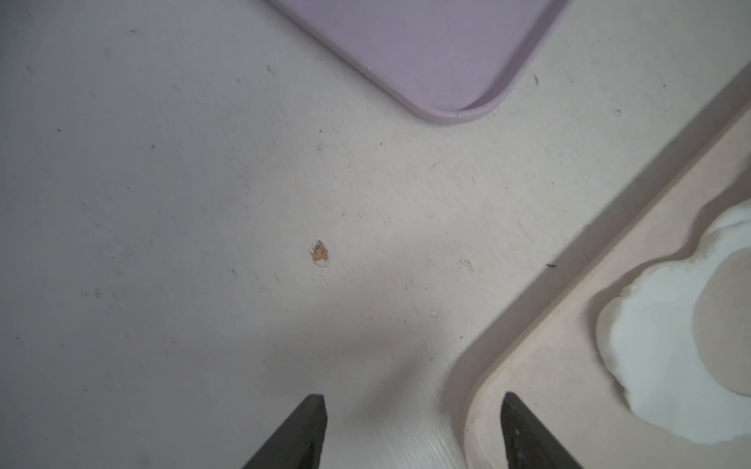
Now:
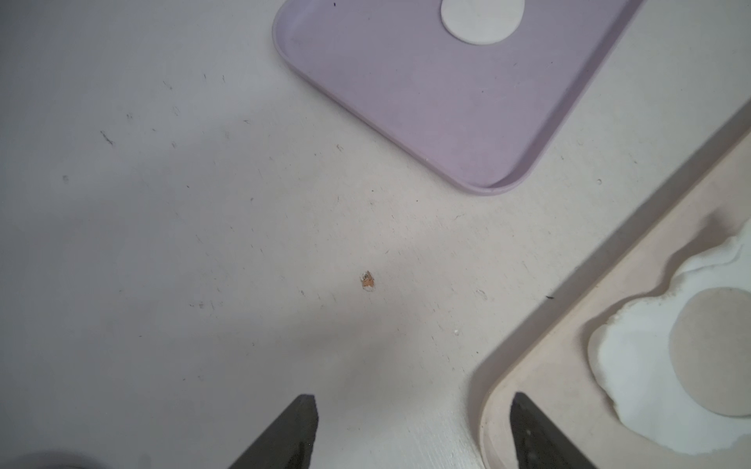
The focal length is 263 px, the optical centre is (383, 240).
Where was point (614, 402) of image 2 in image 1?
[625, 390]
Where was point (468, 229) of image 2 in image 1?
[449, 181]
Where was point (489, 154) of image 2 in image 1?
[479, 77]
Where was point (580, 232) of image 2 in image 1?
[592, 180]
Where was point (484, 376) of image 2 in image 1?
[468, 366]
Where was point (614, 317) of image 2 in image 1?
[630, 287]
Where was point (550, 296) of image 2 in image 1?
[552, 264]
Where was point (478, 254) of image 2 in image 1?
[462, 213]
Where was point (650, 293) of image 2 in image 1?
[674, 256]
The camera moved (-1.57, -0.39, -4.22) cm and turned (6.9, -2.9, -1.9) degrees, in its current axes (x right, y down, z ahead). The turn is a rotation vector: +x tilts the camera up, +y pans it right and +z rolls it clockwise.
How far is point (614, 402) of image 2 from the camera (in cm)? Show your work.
Same point in image 1: (625, 390)
Lens distortion: small, but non-square pixels can throw off triangulation
Depth by eye ≈ 15.0 cm
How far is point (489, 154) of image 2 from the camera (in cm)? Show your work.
Same point in image 1: (479, 77)
Lens distortion: small, but non-square pixels can throw off triangulation
Depth by eye ≈ 18.3 cm
